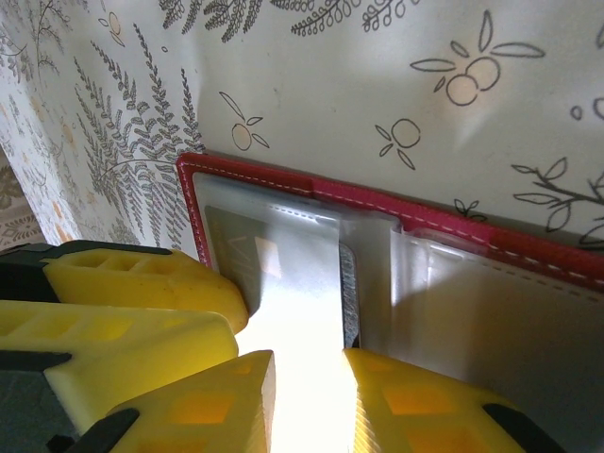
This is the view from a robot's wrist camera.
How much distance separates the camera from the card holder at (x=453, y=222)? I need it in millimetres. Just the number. 66
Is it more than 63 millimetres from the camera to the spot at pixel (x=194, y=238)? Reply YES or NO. YES
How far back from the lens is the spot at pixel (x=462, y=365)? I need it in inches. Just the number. 3.0
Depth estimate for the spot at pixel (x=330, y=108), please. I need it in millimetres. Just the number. 79
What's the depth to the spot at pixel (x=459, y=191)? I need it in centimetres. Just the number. 6.7
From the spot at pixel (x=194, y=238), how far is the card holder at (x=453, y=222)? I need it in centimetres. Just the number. 10.3
